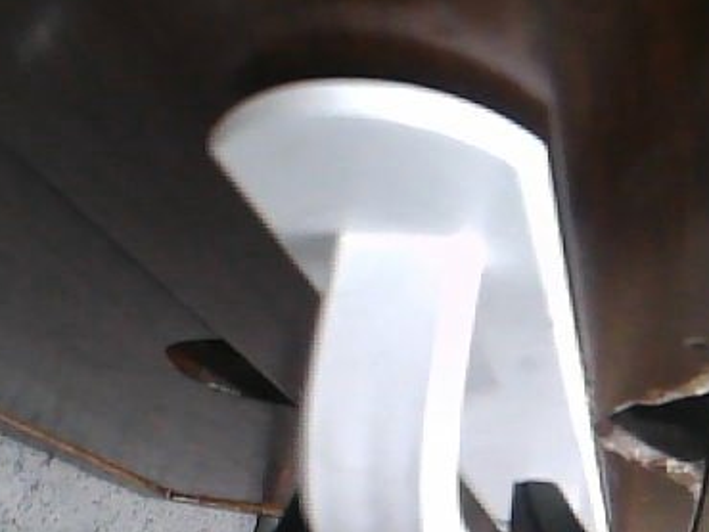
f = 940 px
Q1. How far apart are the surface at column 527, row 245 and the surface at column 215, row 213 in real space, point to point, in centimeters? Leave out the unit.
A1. 3.8

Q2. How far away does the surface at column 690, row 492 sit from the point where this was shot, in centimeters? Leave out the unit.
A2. 19.0

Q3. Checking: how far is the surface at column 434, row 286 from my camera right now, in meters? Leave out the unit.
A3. 0.083

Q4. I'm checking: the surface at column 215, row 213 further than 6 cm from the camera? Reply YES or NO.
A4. YES

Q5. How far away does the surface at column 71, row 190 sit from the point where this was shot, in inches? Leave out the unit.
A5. 4.2

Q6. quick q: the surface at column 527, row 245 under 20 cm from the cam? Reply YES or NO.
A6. YES

